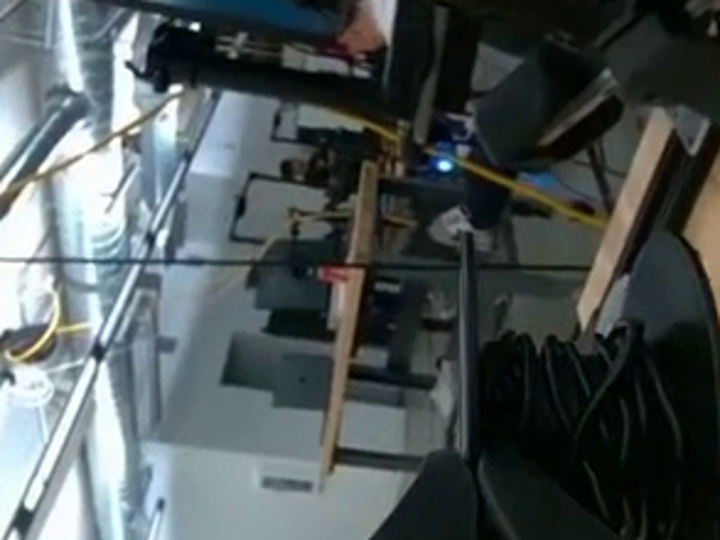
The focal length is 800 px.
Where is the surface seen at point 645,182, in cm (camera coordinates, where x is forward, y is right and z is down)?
(85.5, 30.8, -9.3)

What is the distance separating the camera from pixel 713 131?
712 mm

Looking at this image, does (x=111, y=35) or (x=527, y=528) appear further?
(x=111, y=35)

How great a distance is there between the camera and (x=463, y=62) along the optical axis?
110.8 centimetres

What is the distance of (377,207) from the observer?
333.2 centimetres

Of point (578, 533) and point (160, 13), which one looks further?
point (160, 13)

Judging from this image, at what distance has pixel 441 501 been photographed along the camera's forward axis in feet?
0.263

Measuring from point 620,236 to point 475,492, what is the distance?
0.890 metres

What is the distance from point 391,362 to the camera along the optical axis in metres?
3.766

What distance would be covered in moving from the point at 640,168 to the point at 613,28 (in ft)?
2.183

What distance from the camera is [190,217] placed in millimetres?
5447

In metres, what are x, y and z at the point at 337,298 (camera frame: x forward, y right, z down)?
(3.396, -0.090, 0.125)

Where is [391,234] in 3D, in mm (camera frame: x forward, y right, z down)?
(3379, 138, -144)

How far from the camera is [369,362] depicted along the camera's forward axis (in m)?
3.764

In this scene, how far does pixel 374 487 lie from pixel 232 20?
189.46 inches

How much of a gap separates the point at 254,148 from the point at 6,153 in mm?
1507

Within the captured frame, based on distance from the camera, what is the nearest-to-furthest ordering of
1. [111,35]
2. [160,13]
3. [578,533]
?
[578,533] → [160,13] → [111,35]

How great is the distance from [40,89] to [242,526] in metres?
3.127

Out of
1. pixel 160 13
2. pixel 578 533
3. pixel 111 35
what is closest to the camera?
pixel 578 533

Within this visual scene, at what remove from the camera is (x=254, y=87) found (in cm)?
120.3

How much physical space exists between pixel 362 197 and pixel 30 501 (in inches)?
85.45

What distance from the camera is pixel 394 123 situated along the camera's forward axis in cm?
120.4
